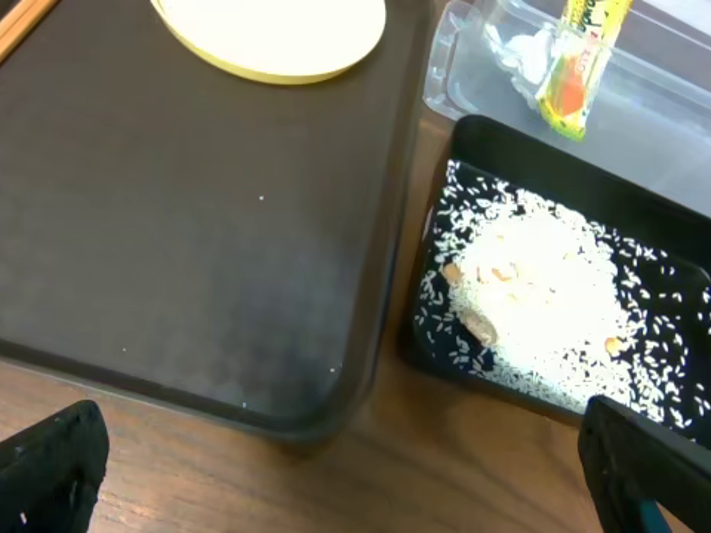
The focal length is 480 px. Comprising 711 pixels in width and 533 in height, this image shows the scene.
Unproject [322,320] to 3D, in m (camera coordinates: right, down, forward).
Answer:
(-0.020, 0.032, 0.286)

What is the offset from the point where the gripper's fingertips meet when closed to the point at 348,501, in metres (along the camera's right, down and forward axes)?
(0.001, 0.090, 0.159)

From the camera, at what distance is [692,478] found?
0.219 ft

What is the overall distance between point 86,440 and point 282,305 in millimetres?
192

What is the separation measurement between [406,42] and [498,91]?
88 mm

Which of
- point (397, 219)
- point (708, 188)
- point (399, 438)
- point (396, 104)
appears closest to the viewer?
point (399, 438)

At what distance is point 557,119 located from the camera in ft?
1.247

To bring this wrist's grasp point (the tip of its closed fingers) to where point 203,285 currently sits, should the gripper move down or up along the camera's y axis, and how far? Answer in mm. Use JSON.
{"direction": "up", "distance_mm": 24}

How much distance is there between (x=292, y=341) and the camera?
0.276 m

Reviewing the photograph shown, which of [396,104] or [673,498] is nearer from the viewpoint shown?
[673,498]

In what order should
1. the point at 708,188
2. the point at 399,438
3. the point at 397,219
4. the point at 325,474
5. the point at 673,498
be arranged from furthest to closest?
the point at 708,188 → the point at 397,219 → the point at 399,438 → the point at 325,474 → the point at 673,498

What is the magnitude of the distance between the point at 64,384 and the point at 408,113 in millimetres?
294

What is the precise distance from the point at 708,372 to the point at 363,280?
0.268m

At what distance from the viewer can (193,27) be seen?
34.1 cm

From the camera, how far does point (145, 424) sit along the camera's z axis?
237 mm

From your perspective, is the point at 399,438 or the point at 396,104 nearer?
the point at 399,438

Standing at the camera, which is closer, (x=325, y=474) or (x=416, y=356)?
(x=325, y=474)

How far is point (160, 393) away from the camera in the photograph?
0.799 ft

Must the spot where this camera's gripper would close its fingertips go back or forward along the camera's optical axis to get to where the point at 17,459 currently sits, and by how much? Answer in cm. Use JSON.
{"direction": "back", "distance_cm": 2.2}

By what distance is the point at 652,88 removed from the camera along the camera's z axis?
465 millimetres

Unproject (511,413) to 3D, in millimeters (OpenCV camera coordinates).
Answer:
(97, 92, 304)

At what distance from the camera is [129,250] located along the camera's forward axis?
26.7cm

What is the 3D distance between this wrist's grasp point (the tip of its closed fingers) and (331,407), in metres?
0.179

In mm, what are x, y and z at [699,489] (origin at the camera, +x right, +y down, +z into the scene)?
(45, 29, 65)

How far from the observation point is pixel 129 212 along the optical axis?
0.905 feet

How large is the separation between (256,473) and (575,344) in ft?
0.740

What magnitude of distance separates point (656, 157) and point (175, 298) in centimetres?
43.0
